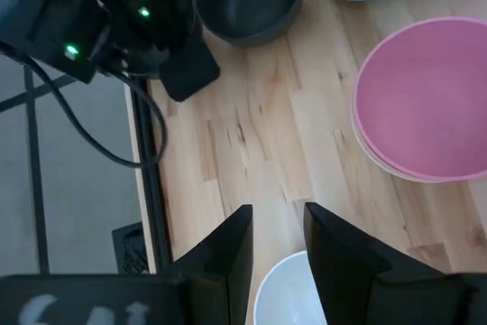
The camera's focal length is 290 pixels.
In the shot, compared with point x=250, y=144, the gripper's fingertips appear lower.
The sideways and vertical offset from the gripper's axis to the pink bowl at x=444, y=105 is 0.193m to the right and 0.011m up.
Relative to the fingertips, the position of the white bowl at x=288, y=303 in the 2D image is lower.
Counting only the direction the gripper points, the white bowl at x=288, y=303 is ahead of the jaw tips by 0.180m.
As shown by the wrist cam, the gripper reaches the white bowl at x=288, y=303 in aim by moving down.
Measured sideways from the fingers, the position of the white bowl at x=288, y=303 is 0.036m to the right.
